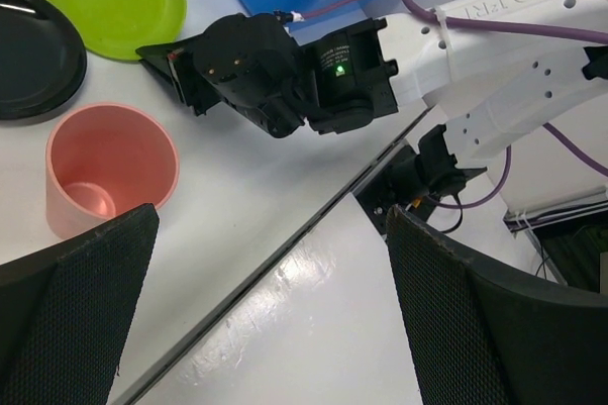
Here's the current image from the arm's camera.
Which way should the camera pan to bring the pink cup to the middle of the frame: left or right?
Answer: left
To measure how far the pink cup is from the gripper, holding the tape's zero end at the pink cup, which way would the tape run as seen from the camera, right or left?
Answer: right
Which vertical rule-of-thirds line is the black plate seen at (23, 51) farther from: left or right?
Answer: right
